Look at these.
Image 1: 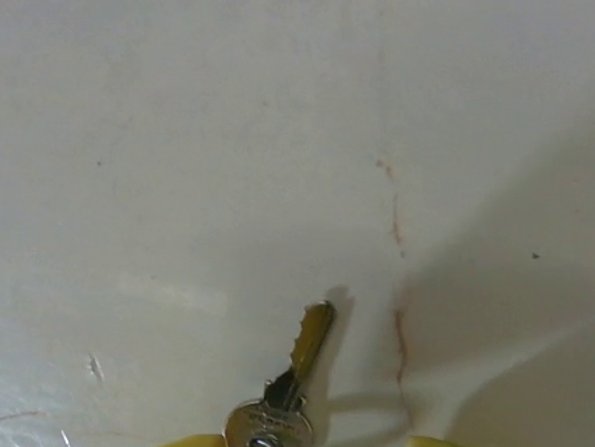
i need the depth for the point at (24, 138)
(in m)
Around 0.098 m.
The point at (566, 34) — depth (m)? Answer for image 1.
Around 0.074 m.
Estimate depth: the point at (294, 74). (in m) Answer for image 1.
Around 0.084 m.
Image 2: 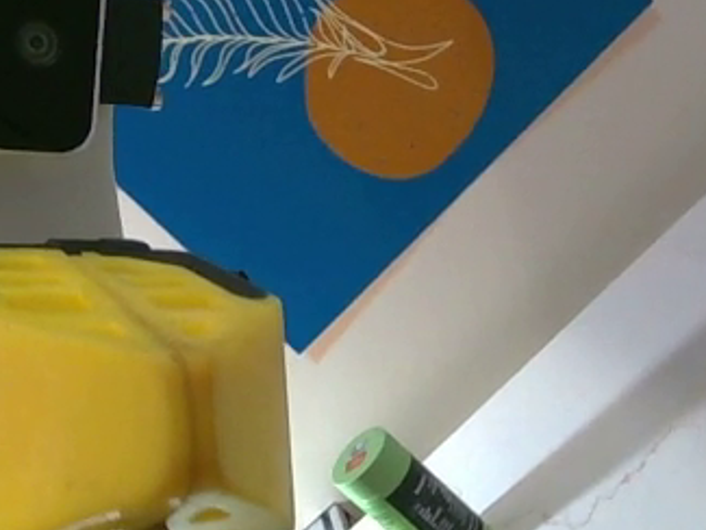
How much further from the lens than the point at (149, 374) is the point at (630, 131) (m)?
Around 0.688 m.
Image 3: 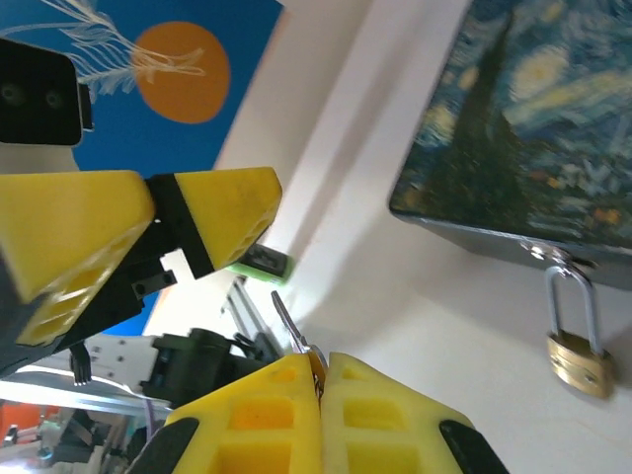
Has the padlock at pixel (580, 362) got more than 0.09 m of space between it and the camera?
Yes.
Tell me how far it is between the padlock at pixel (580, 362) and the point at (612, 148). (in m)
Around 0.109 m.
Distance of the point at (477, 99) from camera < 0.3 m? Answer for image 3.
Yes.
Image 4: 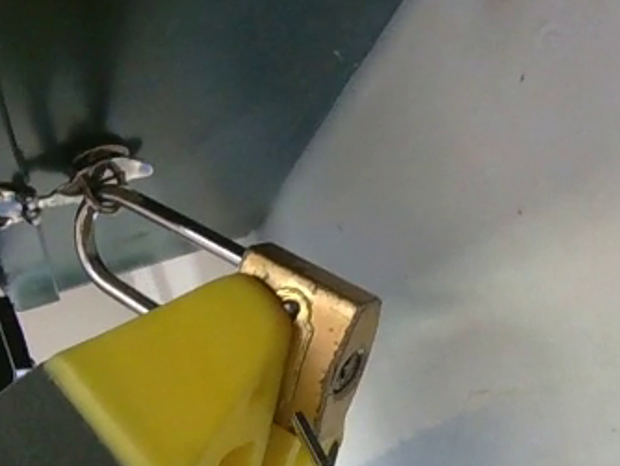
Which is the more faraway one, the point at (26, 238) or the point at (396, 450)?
The point at (396, 450).
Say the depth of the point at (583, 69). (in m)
Around 0.106 m.
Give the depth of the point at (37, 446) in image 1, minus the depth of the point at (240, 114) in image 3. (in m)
-0.596 m.
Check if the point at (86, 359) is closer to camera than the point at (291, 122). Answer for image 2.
Yes.
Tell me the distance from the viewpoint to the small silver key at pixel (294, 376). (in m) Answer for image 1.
Around 0.093 m.
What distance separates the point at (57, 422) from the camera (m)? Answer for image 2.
Around 0.091 m.
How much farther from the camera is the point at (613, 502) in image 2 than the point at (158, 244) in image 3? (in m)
0.322 m.
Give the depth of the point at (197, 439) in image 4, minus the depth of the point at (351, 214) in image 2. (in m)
-0.626 m.
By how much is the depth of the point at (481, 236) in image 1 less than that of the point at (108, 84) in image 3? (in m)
0.536 m.
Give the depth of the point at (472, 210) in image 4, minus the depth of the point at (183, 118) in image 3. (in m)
-0.529 m.
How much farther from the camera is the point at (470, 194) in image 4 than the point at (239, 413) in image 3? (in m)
0.072 m.
